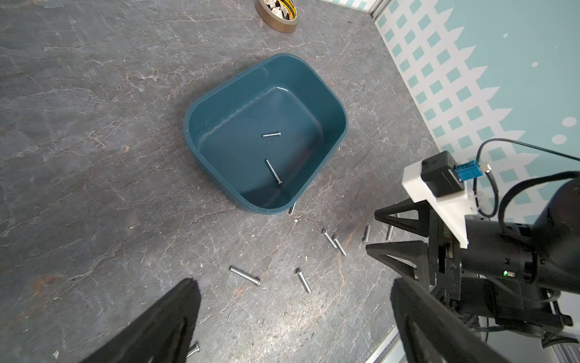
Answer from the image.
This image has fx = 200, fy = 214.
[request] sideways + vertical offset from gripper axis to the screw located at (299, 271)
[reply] Move the gripper 10 mm to the right and 155 mm down.
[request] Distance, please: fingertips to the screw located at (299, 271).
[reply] Estimated at 207 mm.
